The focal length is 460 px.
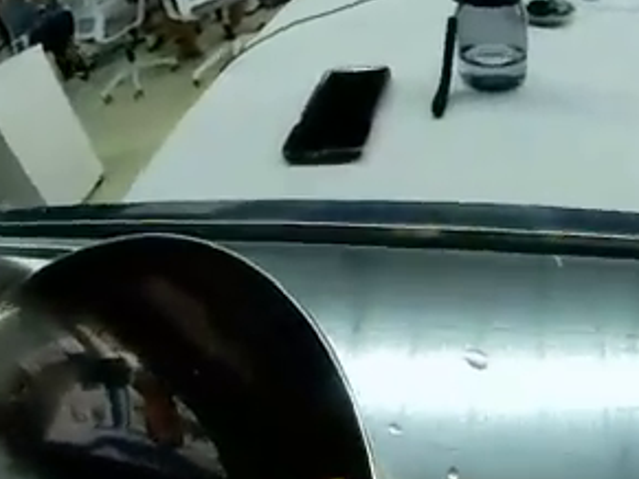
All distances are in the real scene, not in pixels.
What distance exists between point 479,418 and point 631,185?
0.793ft

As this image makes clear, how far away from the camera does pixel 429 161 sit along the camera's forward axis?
36.6 centimetres

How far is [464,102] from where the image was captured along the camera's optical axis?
0.420 metres

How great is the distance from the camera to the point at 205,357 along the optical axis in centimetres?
15.4

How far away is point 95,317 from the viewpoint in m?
0.166

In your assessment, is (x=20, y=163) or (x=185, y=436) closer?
(x=185, y=436)

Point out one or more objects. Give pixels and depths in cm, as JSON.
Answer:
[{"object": "phone", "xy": [337, 113], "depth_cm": 43.6}, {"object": "lidded jar", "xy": [481, 18], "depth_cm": 37.8}]

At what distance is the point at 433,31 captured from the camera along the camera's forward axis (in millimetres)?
553

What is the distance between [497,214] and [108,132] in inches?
106.67

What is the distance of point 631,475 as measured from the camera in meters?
0.135

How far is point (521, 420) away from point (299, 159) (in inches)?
11.67

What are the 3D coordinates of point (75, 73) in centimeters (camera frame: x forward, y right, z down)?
(354.5, -219.7, -147.1)

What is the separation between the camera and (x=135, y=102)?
106.76 inches

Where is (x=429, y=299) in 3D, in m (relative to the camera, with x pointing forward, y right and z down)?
(0.221, 0.053, 0.029)

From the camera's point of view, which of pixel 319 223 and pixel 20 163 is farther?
pixel 20 163

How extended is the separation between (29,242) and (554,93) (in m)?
0.520

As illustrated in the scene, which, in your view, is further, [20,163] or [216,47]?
[216,47]

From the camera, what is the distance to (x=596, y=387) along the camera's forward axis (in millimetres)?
166
